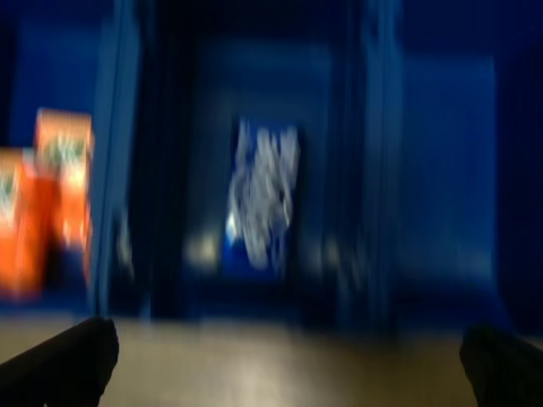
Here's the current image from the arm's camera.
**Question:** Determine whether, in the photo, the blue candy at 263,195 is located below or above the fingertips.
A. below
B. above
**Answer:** B.

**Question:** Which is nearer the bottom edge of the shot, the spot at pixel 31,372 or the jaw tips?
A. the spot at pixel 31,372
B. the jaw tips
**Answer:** A.

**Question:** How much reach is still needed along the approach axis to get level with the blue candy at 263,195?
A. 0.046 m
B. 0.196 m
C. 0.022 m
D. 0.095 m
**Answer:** D.

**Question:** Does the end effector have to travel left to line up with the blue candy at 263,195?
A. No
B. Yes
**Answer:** B.

